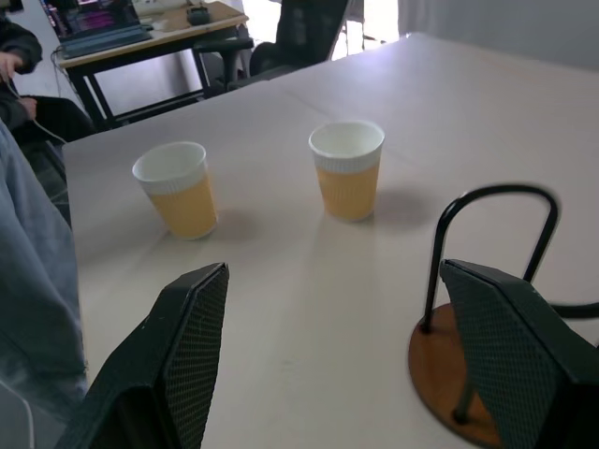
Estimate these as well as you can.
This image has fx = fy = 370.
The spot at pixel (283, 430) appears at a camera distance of 235 mm.
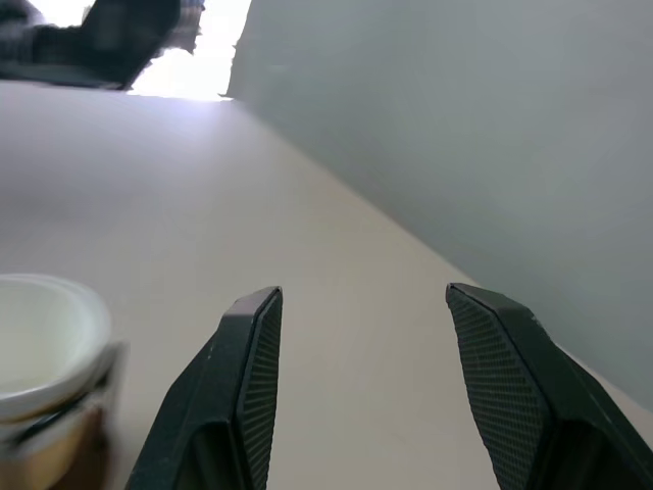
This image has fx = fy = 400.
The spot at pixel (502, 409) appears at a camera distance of 72 mm.
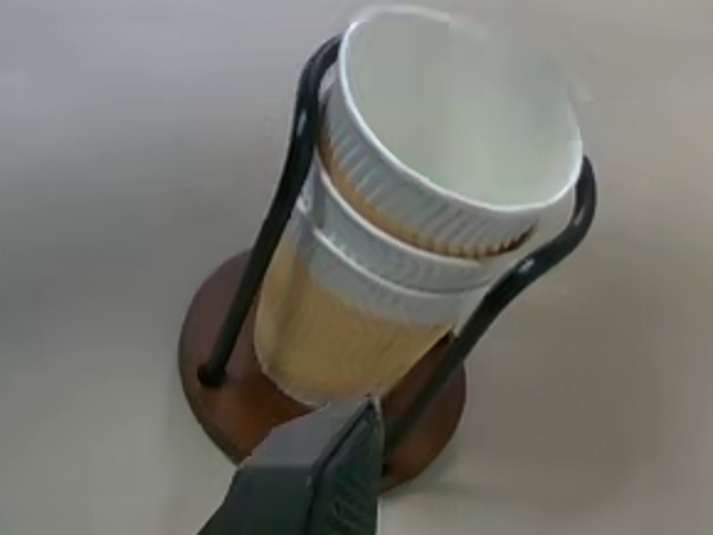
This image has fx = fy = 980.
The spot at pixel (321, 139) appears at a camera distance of 254 mm.
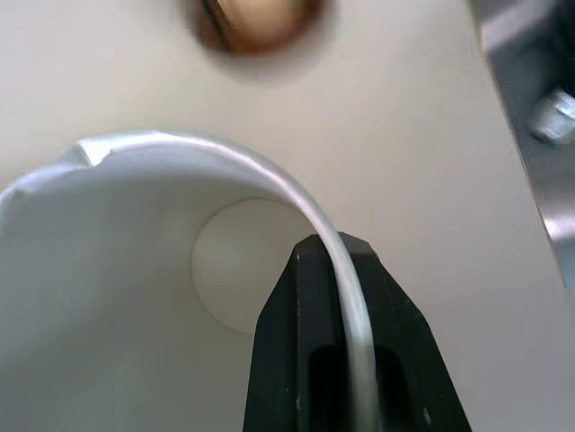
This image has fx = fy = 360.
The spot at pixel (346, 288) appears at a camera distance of 62 mm.
